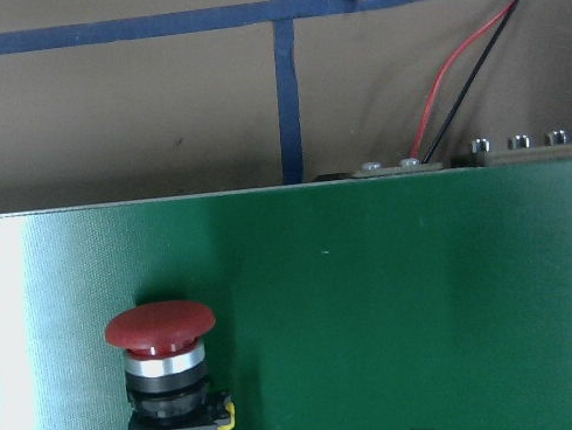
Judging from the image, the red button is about 38 mm long.
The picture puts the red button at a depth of 183 mm.
